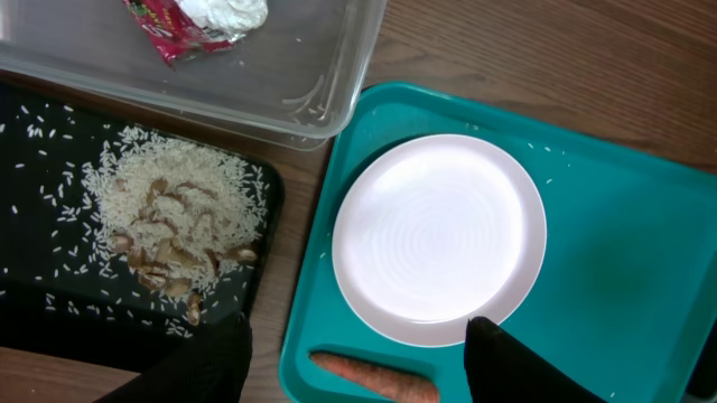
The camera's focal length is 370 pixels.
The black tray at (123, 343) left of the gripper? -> yep
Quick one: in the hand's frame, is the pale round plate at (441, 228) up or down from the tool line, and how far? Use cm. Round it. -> down 9 centimeters
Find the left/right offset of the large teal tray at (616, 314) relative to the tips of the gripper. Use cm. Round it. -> right 26 centimeters
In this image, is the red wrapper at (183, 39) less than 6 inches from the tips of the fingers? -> nope
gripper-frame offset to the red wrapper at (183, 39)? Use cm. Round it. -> left 12 centimeters, then up 6 centimeters, then forward 19 centimeters
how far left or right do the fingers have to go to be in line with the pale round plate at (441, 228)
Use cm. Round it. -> right 7 centimeters
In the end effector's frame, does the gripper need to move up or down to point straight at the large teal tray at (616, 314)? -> down
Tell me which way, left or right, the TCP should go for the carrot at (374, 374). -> right
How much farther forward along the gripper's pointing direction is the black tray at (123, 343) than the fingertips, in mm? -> 153 millimeters
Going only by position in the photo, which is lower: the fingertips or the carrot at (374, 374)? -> the carrot at (374, 374)
